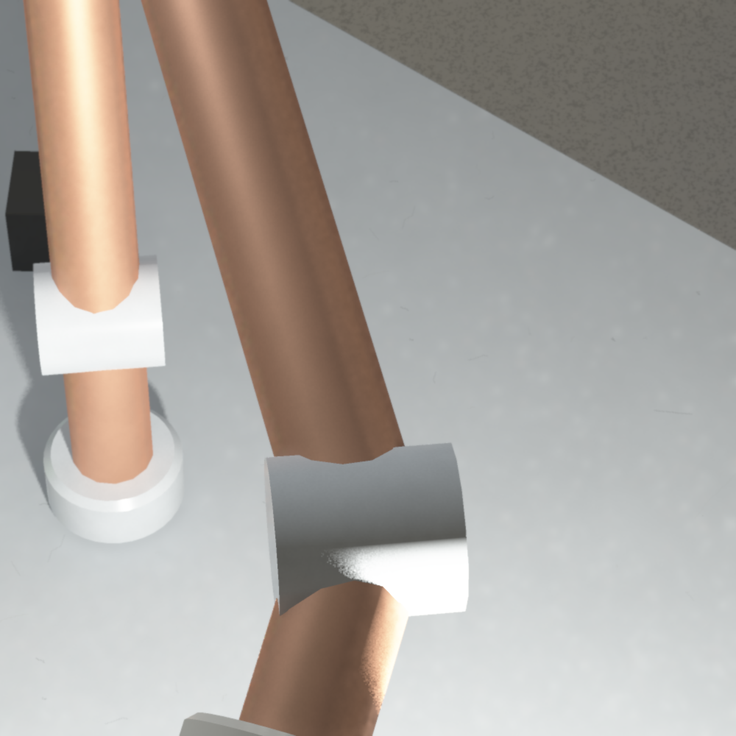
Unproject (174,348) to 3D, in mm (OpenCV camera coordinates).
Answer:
(-106, -11, 1478)

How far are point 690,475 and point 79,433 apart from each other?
0.33 m

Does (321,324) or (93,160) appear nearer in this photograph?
(321,324)

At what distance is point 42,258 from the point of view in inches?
59.13

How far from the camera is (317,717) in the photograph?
827mm

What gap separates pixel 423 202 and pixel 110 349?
320 millimetres

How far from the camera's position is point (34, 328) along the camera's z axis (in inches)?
58.47

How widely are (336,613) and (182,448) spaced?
22.39 inches

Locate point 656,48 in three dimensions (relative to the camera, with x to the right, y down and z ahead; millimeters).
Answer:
(311, -345, 2910)

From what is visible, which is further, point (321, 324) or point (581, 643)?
point (581, 643)

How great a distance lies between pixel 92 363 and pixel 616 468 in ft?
1.00

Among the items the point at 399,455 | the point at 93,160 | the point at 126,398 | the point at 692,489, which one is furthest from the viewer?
the point at 692,489

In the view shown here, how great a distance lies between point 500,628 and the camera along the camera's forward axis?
1.36 meters

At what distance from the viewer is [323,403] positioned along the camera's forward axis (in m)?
0.85

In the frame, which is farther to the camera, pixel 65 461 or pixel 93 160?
pixel 65 461

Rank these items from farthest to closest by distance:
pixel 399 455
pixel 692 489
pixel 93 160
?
pixel 692 489 > pixel 93 160 > pixel 399 455

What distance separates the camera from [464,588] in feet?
2.77

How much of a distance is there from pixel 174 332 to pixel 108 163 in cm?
26.9

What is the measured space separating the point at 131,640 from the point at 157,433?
111 mm

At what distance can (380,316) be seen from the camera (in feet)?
4.90

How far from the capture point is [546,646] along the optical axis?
4.453 feet

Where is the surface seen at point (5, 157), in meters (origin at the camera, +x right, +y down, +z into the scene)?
(-0.211, -0.123, 1.568)

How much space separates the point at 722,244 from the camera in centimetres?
153.2
